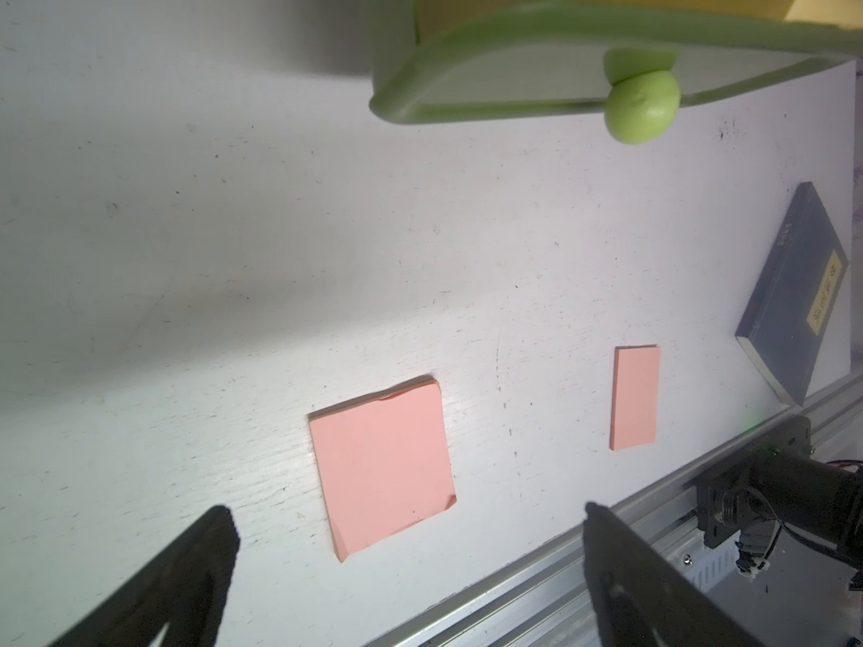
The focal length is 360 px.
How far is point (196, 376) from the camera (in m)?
0.171
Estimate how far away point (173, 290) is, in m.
0.165
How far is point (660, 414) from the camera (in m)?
0.318
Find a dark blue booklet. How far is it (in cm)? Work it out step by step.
Pixel: (781, 329)
Edges: (765, 379), (822, 205)
Span in the image = √((822 - 765)² + (379 - 205)²) = 183 px
Real span ≈ 19.5 cm
Depth = focal length × real span / span in the image = 360 × 19.5 / 183 = 38.4 cm
